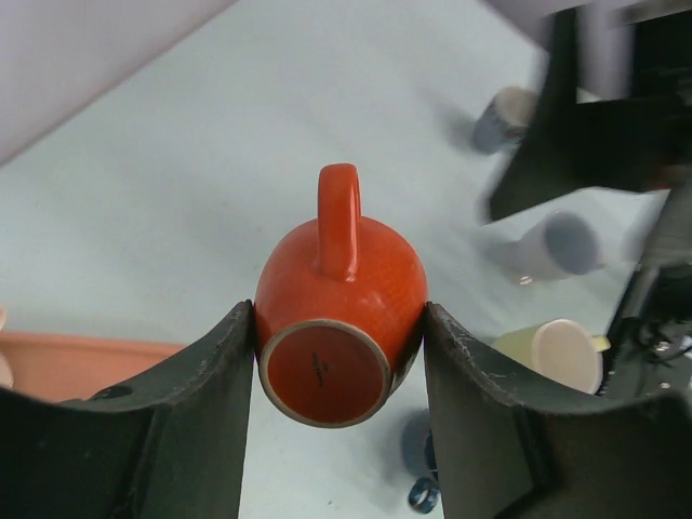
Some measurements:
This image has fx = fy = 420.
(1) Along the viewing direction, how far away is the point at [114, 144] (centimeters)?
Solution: 49.0 cm
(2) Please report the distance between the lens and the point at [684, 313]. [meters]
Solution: 0.597 m
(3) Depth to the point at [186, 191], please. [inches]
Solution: 19.5 in
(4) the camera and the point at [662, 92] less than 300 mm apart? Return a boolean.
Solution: True
